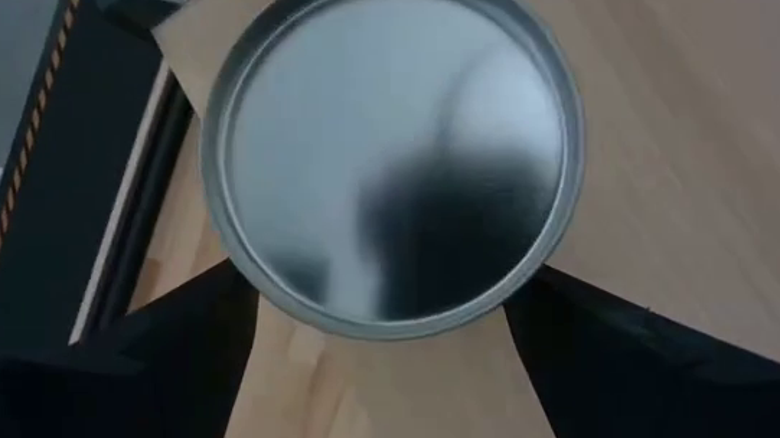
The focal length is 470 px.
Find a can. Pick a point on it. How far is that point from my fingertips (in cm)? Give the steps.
Where the fingertips would meet: at (391, 279), depth ≈ 11.0 cm
Can: at (388, 136), depth ≈ 8.0 cm
Ahead = object depth - fingertip depth = 8.0 - 11.0 = -3.0 cm
Right of the fingertips ≈ -0.3 cm
Down from the fingertips ≈ -3.0 cm
Distance = sqrt(ahead^2 + right^2 + down^2) = sqrt((-3.0)^2 + (-0.3)^2 + (-3.0)^2) = 4.3 cm
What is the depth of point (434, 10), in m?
0.081
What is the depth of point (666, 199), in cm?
15.3
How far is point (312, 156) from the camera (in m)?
0.081
